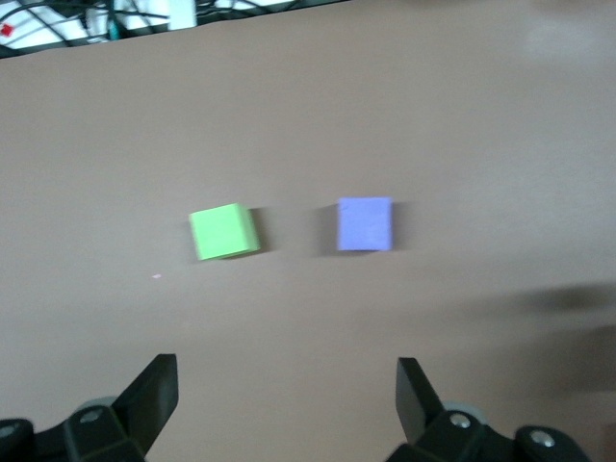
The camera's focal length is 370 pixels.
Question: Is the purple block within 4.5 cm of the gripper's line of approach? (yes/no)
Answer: no

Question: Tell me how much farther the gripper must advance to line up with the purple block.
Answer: Still 29 cm.

